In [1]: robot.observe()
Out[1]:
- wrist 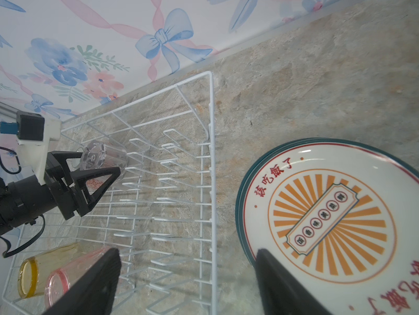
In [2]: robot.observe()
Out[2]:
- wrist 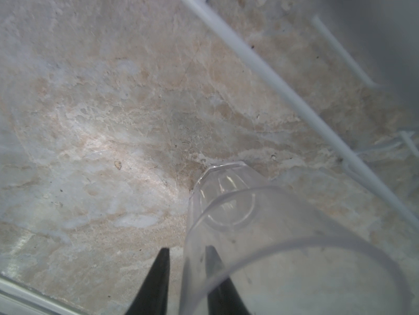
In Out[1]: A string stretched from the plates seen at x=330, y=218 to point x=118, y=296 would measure 37.7 cm.
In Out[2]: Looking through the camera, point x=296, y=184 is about 15.7 cm away.
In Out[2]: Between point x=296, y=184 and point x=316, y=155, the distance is 2.7 cm.
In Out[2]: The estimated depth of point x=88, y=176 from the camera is 12.6 cm.
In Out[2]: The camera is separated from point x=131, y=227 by 14.5 cm.
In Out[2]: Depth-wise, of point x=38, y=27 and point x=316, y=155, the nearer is point x=38, y=27.
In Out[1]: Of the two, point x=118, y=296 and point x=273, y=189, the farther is point x=118, y=296.
